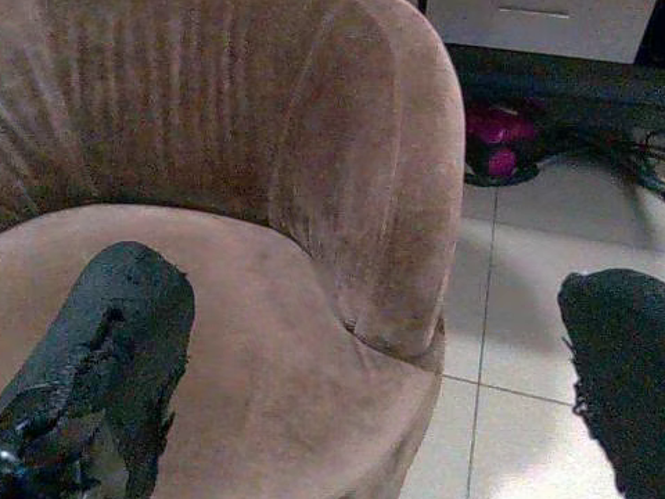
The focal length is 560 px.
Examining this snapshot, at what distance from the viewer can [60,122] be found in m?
0.82

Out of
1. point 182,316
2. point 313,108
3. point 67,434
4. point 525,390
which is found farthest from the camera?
point 525,390

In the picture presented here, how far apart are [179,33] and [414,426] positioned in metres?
0.60

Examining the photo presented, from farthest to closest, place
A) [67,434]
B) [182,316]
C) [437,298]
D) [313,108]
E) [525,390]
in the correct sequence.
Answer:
[525,390] > [313,108] > [437,298] > [182,316] > [67,434]

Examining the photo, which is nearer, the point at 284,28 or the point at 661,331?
the point at 661,331

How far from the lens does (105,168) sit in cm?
85.3

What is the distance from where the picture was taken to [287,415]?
581 mm

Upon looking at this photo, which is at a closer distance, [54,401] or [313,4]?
[54,401]

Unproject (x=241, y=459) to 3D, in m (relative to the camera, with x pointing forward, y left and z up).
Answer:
(0.542, 0.087, -0.201)

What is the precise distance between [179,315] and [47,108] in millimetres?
840

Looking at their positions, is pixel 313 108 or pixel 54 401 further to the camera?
pixel 313 108

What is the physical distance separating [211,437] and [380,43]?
1.521ft

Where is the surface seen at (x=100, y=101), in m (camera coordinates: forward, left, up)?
(0.809, 0.337, 0.214)

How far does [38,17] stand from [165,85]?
20.3 cm

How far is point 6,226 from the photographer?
83.9 cm

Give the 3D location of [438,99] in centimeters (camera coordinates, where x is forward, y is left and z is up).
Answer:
(59.2, -11.2, 15.9)

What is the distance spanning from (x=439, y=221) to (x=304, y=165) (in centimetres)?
24.0

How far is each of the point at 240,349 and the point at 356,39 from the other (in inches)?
15.24

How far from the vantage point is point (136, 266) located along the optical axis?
0.09 meters

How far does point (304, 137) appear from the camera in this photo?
72.2 centimetres

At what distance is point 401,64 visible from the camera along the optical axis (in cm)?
61.8

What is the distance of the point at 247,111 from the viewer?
76.8 centimetres

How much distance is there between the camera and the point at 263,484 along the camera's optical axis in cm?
53.4
